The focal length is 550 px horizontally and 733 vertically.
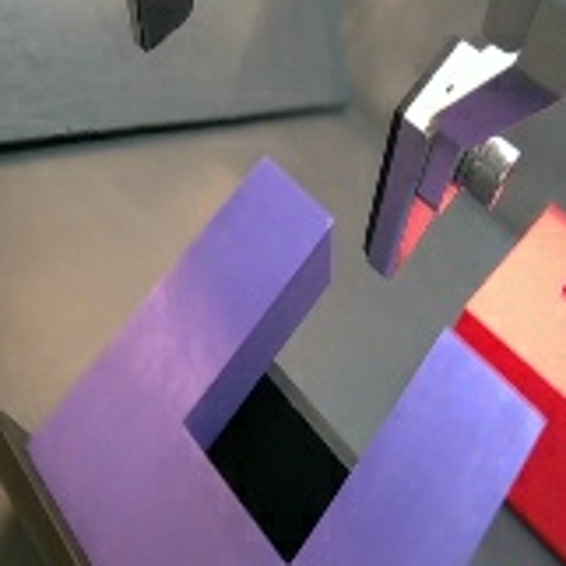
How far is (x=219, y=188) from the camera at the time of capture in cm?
36.7

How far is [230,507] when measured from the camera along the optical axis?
0.14m

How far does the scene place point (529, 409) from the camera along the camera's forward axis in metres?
0.15

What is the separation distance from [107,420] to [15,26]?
223 millimetres

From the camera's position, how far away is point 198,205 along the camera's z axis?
0.34 m

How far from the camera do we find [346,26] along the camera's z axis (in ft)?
1.97

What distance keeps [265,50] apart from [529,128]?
254mm

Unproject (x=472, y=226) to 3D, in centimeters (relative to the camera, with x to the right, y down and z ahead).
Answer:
(17.6, -4.0, 52.5)

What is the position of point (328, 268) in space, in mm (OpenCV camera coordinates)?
(15, -4, 186)

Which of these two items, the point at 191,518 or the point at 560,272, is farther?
the point at 560,272

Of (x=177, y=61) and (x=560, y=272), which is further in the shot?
(x=177, y=61)

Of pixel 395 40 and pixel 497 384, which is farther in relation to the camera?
pixel 395 40

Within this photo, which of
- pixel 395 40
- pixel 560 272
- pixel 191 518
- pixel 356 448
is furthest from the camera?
pixel 395 40

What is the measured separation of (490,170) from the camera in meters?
0.13

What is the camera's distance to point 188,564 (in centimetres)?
13.8

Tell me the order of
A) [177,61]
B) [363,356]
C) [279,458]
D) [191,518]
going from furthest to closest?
[177,61], [363,356], [279,458], [191,518]

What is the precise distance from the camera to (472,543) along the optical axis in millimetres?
136

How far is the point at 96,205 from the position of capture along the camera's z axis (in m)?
0.29

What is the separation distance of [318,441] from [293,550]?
0.04m

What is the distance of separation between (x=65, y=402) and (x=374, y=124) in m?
0.49

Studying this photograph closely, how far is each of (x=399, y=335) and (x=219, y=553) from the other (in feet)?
0.73

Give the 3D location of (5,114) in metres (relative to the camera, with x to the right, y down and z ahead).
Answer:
(-0.152, -0.069, 0.284)

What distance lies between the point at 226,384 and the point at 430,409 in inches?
2.24
